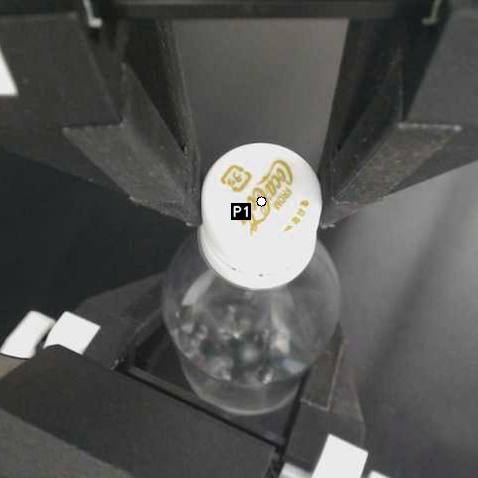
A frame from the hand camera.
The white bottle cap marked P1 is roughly 28 millimeters across.
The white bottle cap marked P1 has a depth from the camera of 155 millimeters.
